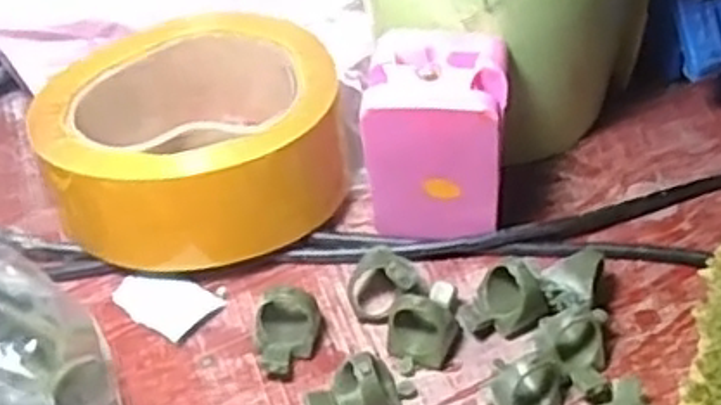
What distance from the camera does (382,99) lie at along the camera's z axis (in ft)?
1.02

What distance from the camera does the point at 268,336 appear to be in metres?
0.33

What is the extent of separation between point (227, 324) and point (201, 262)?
2.8 cm

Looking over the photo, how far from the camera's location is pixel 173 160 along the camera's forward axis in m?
0.33

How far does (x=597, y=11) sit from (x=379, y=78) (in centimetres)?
9.0

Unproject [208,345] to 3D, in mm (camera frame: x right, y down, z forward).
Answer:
(-52, 50, 338)

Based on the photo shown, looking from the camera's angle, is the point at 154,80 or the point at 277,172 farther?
the point at 154,80

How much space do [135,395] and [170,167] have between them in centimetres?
7.7

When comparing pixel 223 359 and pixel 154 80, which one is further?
pixel 154 80

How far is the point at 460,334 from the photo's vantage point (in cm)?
32.9

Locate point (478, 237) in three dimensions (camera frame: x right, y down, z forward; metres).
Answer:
(0.043, 0.013, 0.350)

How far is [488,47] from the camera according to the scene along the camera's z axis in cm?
32.1

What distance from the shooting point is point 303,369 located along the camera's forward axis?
32.8cm

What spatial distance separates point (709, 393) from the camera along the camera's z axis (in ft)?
0.88

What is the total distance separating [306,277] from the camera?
0.35 metres

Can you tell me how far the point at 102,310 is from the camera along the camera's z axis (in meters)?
0.35

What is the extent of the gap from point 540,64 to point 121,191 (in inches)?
5.99

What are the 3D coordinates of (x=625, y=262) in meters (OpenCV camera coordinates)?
(0.098, 0.022, 0.348)

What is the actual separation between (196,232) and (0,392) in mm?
90

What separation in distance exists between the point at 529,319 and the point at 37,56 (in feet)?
0.73

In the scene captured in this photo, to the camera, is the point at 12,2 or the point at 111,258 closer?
the point at 111,258
